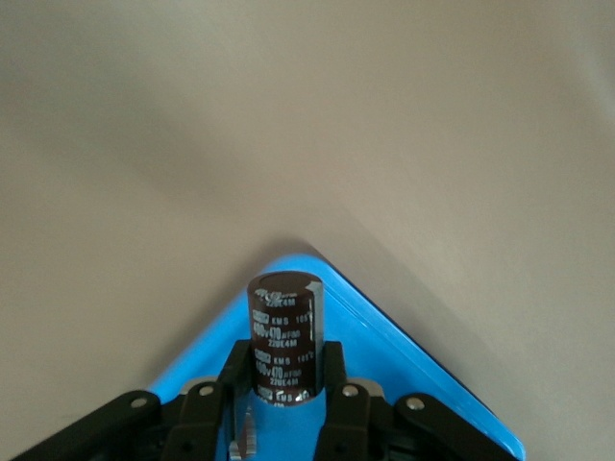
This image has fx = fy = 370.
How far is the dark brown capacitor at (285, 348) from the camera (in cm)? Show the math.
True size: about 5.3 cm
Edge pixels: (284, 271), (286, 405)
Apparent size = sqrt((286 - 284)^2 + (405 - 271)^2) = 134 px
Depth = focal length * true size / apparent size = 370 * 5.3 / 134 = 14.6 cm
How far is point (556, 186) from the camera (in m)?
0.333
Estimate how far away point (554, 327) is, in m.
0.367
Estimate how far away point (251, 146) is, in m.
0.312
